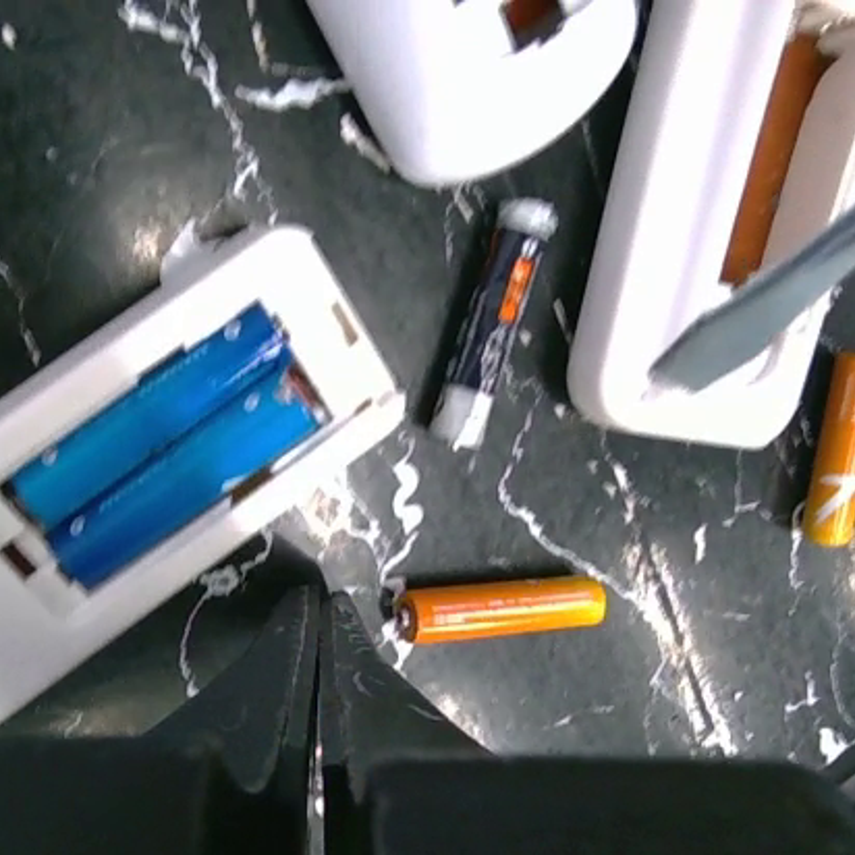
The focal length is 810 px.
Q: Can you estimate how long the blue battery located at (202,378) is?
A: I'd put the blue battery located at (202,378) at 4.3 cm.
